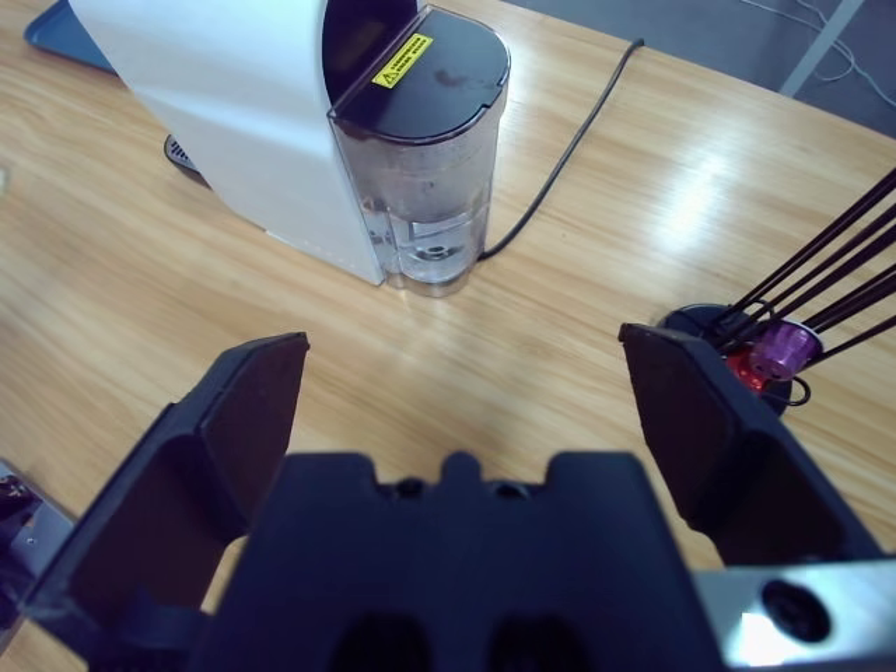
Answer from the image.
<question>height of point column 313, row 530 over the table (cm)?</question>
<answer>26.3 centimetres</answer>
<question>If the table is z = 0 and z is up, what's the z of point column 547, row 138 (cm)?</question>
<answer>0.0 centimetres</answer>
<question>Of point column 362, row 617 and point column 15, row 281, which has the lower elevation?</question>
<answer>point column 15, row 281</answer>
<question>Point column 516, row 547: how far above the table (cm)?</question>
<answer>26.4 centimetres</answer>
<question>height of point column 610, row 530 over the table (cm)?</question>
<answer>26.3 centimetres</answer>
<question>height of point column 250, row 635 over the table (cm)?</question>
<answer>27.0 centimetres</answer>
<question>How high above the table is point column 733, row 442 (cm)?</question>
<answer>24.2 centimetres</answer>
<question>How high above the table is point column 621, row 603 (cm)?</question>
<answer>26.8 centimetres</answer>
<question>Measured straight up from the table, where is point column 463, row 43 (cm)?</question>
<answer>16.7 centimetres</answer>
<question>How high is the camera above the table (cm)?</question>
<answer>32.0 centimetres</answer>
